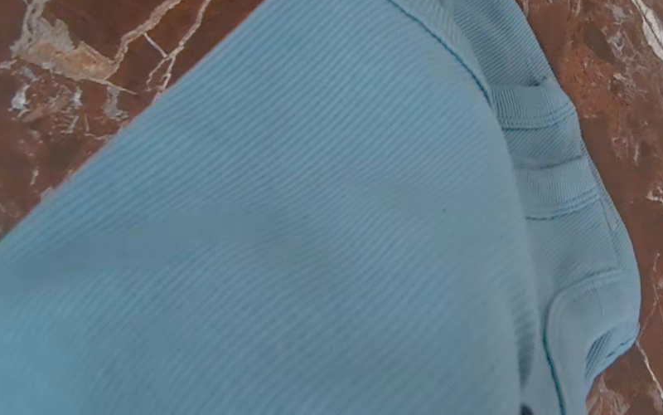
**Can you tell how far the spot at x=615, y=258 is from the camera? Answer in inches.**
10.4 inches.

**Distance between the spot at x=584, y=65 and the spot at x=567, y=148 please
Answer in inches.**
2.6 inches.

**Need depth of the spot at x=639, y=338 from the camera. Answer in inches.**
11.7 inches.

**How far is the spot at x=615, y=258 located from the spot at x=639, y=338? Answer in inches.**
2.6 inches.

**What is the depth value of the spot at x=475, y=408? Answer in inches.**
3.5 inches.

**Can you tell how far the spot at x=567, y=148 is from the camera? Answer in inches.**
10.4 inches.

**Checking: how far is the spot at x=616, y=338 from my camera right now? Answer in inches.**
10.4 inches.

